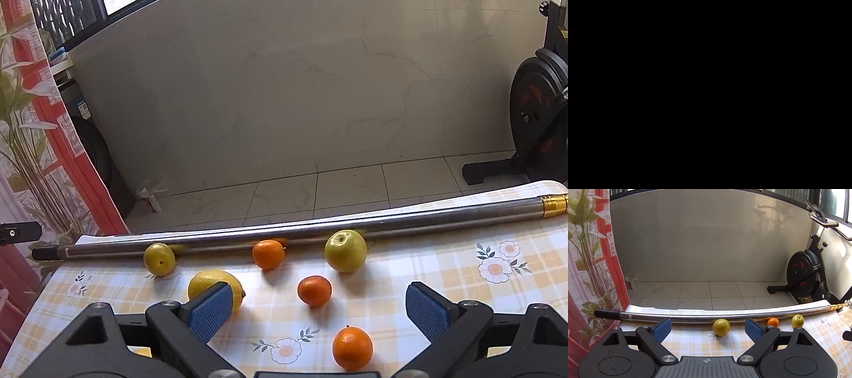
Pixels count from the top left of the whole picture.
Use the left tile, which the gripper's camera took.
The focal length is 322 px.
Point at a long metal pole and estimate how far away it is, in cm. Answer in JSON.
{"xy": [303, 230], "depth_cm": 40.1}
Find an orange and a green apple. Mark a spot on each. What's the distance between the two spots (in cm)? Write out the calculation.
Orange: at (314, 290), depth ≈ 31.8 cm
Green apple: at (344, 251), depth ≈ 34.1 cm
Offset in the image plane ≈ 5.0 cm
Depth offset = 34.1 - 31.8 = 2.3 cm
Total distance = √(offset in the image plane² + depth offset²) = √(5.0² + 2.3²) = 5.5 cm
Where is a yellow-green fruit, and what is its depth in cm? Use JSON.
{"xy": [160, 260], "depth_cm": 39.7}
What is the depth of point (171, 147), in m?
1.450
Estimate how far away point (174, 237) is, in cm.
44.2
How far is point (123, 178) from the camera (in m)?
1.573
